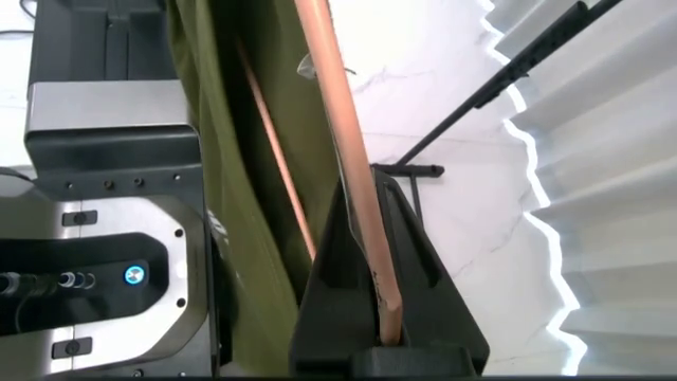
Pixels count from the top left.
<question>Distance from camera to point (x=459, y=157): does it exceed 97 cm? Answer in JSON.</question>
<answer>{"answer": true}</answer>
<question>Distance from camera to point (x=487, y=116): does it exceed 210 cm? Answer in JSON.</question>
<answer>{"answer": false}</answer>
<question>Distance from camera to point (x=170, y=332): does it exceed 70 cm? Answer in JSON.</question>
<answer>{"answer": false}</answer>
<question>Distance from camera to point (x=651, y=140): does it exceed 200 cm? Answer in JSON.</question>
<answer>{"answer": false}</answer>
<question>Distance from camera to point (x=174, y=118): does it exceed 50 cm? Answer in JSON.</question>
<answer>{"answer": false}</answer>
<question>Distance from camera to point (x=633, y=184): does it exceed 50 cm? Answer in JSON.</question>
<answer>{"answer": true}</answer>
